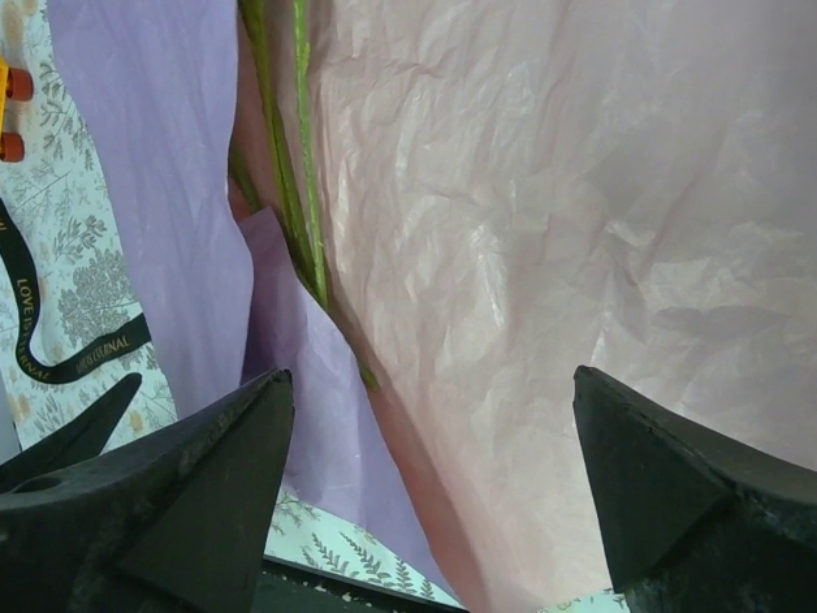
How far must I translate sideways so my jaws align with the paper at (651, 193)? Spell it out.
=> nine centimetres to the right
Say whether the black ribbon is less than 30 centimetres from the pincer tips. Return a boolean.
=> false
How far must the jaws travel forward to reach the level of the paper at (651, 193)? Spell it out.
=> ten centimetres
